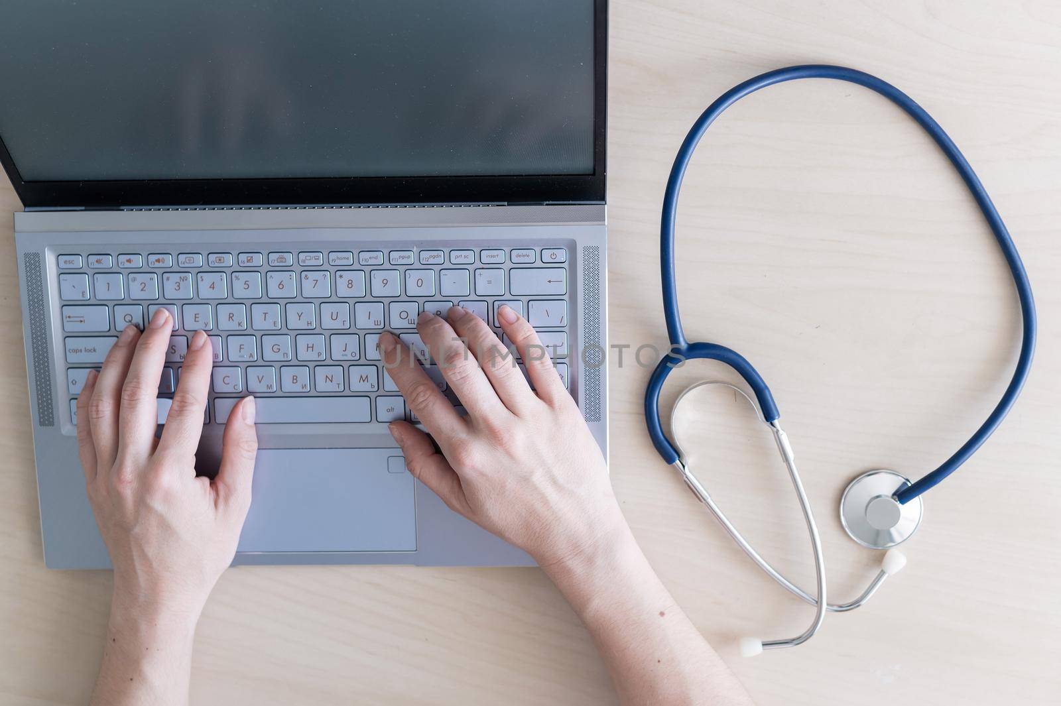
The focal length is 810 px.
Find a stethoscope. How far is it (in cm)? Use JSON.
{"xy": [878, 488], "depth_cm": 46.9}
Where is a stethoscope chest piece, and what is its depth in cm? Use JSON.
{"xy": [878, 510], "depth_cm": 46.5}
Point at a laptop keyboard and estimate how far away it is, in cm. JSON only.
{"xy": [302, 319], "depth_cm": 45.1}
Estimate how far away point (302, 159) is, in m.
0.44
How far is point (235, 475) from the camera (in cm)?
44.8
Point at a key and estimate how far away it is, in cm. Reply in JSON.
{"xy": [302, 410], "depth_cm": 45.6}
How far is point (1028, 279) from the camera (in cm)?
46.9
